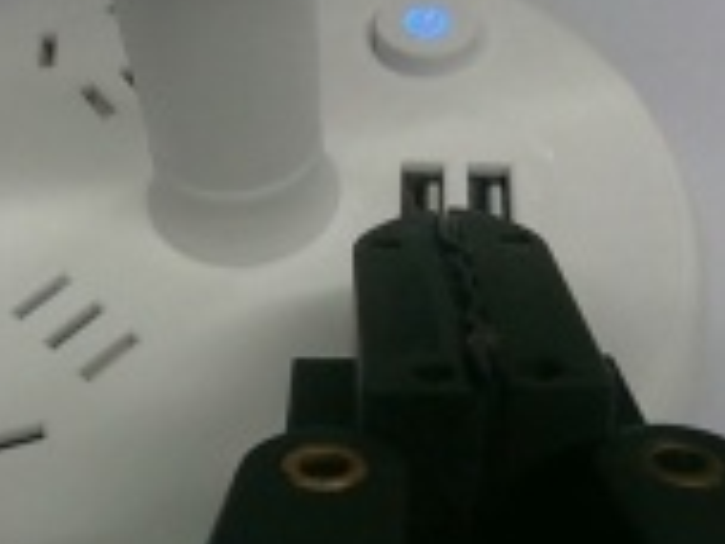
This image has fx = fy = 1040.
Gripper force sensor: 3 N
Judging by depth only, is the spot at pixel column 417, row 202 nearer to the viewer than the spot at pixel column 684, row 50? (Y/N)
Y
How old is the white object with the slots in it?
The photo can't show its age.
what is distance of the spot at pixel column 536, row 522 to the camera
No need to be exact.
8 centimetres
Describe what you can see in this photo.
A black gripper with closed jaws points at a white, rounded surface that has several slots cut into it. A white column rises from the surface, and near it is a round button glowing blue. Two USB-like ports sit just beyond the tips of the jaws.
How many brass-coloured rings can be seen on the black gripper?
Two.
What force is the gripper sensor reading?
3 N.
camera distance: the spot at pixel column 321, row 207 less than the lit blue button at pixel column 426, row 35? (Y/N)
Y
